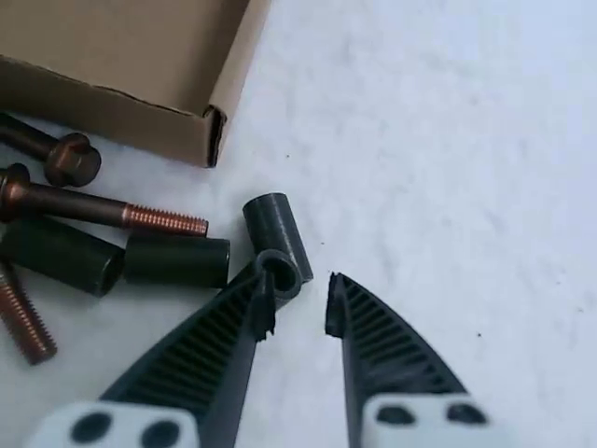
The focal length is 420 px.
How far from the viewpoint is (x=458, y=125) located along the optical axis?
0.696ft

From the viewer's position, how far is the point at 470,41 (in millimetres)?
233

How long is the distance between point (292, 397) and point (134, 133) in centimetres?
11.5

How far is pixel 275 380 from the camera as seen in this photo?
0.514ft

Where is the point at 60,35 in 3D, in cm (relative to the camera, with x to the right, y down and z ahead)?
(-10.4, -8.1, 18.0)

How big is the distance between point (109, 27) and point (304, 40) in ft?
0.29

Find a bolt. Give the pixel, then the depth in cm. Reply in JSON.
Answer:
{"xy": [104, 211], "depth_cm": 15.0}

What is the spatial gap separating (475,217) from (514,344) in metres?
0.06

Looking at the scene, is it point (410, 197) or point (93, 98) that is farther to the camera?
point (410, 197)

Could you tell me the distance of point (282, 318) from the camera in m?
0.16

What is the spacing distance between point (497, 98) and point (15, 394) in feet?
0.81

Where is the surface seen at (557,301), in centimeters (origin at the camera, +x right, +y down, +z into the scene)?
(11.5, 3.5, 19.1)

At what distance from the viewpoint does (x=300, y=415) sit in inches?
6.18

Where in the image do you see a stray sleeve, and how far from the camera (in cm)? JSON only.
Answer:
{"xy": [278, 245], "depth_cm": 15.8}

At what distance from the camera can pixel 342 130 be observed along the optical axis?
0.20m

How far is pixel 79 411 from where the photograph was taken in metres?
0.07

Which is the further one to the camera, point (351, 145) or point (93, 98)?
point (351, 145)

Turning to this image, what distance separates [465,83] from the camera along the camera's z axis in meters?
0.22
